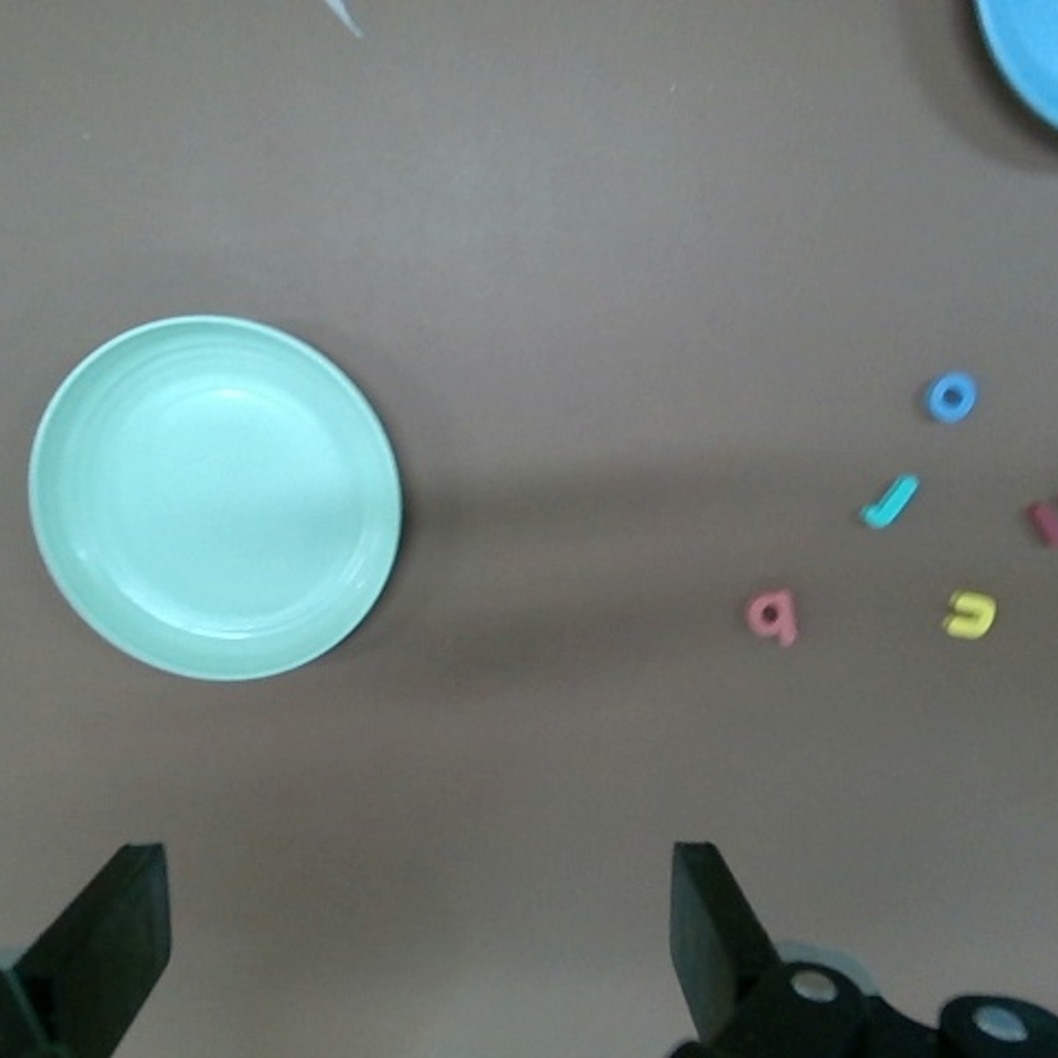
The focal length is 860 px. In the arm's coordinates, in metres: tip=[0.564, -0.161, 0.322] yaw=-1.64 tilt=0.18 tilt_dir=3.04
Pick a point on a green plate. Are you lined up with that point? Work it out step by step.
Green plate: pixel (217, 486)
Where the gripper would land: (459, 497)
Gap right in the image ≈ -0.135 m
Gap up in the image ≈ 0.011 m
Image right, in the arm's axes = (cos(yaw), sin(yaw)) = (cos(-1.64), sin(-1.64)) = (-0.069, -0.998)
Image up, in the arm's axes = (-sin(yaw), cos(yaw)) = (0.998, -0.069)
Move = gap right × image right + gap up × image up = -0.135 × (-0.069, -0.998) + 0.011 × (0.998, -0.069) = (0.020, 0.134) m
Target = tip + move = (0.564, -0.161) + (0.020, 0.134) = (0.584, -0.027) m
Distance to move = √(0.020² + 0.134²) = 0.135 m
Lined up (within 0.02 m)? 0.135 ≥ 0.02, so no
